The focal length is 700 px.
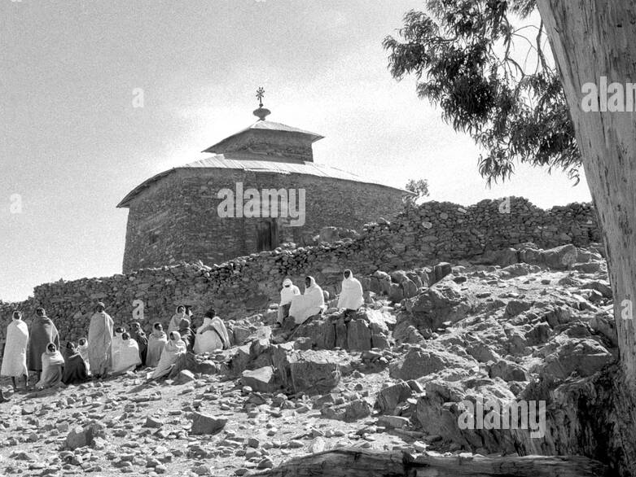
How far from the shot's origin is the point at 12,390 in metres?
12.9

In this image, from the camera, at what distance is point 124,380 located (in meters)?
12.3

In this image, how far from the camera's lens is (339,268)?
665 inches

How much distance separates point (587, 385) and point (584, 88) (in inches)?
67.3

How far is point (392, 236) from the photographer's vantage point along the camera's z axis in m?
17.2

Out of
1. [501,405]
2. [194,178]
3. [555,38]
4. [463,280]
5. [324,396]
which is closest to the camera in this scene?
[555,38]

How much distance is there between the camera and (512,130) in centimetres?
1036

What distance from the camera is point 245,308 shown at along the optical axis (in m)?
16.9

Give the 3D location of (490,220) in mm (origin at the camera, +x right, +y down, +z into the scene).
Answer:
(4119, -436, 17164)

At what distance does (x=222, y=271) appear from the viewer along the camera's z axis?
17.5m

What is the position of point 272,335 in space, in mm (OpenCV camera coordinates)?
(-846, 1787, 12752)

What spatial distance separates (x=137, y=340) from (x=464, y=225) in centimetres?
826

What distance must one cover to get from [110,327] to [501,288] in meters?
7.54

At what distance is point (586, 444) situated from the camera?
13.4 feet

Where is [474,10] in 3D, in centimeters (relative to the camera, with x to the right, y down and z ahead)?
(215, -316, 988)

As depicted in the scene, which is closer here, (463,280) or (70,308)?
(463,280)

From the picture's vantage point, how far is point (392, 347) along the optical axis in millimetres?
10845

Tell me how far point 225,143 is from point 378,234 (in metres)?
11.9

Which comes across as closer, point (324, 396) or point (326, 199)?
point (324, 396)

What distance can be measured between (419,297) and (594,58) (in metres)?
8.06

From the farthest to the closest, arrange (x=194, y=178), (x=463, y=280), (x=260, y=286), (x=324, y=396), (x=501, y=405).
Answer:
(x=194, y=178) → (x=260, y=286) → (x=463, y=280) → (x=324, y=396) → (x=501, y=405)

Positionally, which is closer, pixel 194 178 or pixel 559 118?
pixel 559 118

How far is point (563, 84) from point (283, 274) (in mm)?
13063
